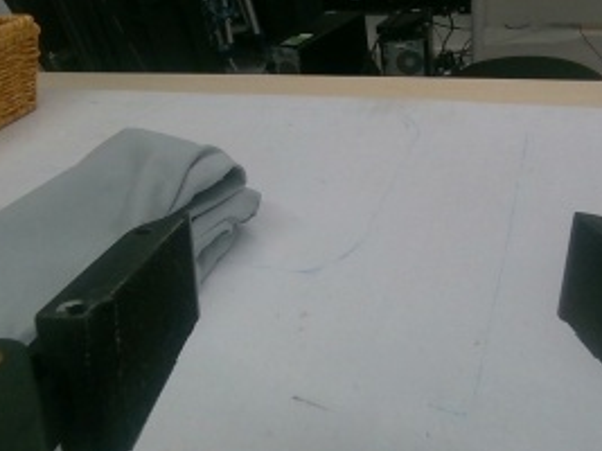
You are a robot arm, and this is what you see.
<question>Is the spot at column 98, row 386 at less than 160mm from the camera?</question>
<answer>Yep</answer>
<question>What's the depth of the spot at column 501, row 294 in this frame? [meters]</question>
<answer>0.213m</answer>
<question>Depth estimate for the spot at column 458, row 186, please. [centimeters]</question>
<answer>28.1cm</answer>
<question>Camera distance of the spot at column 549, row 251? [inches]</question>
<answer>8.9in</answer>
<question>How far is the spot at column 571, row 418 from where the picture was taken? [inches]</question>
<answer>6.5in</answer>
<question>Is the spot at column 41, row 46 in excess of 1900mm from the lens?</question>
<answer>Nope</answer>
